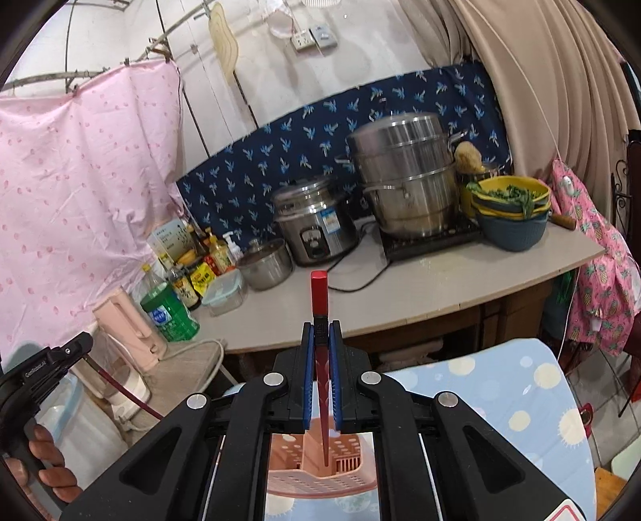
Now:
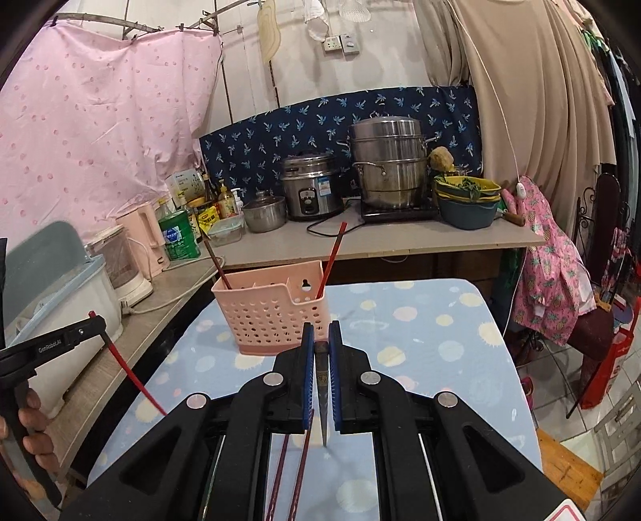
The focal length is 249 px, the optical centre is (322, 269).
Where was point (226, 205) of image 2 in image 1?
[220, 258]
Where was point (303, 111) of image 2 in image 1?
[286, 127]
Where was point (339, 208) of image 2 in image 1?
[353, 242]
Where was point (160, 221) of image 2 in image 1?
[143, 302]
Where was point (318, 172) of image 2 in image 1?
[319, 203]
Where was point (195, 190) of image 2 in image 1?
[183, 244]
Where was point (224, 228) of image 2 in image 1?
[220, 295]
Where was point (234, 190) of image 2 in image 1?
[227, 236]
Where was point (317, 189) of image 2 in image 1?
[322, 226]
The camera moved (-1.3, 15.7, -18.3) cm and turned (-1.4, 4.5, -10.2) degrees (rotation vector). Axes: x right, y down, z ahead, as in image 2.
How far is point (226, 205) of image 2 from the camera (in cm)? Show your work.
In image 1: (220, 258)
Lens distortion: too large to triangulate
Depth by eye: about 109.1 cm
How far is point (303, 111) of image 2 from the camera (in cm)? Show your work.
In image 1: (286, 127)
Lens distortion: too large to triangulate
Depth by eye: about 99.4 cm
